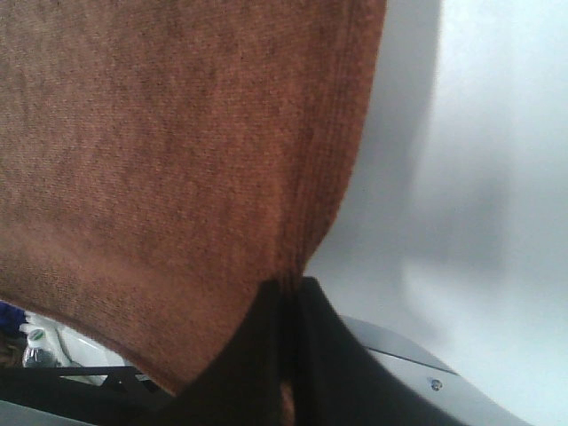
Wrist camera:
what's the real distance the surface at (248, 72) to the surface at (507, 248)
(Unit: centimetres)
roughly 9.4 centimetres

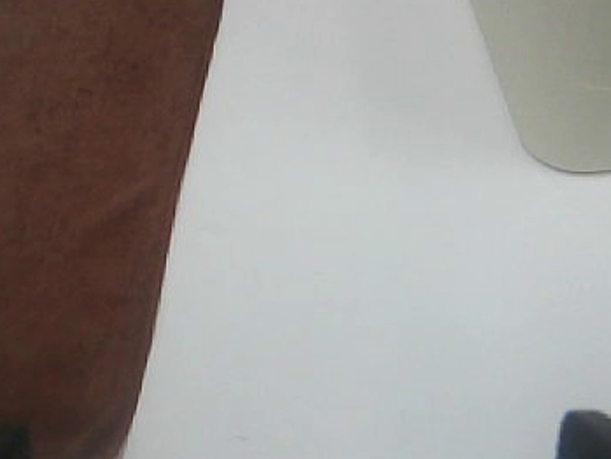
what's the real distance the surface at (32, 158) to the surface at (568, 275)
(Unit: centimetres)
roughly 28.7 centimetres

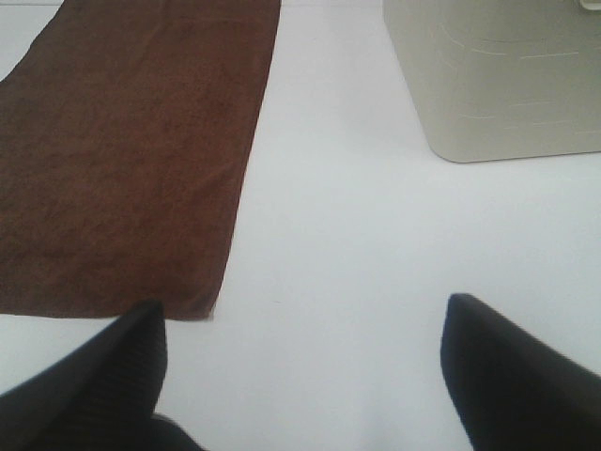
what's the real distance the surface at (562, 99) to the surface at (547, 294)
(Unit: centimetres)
roughly 16.7 centimetres

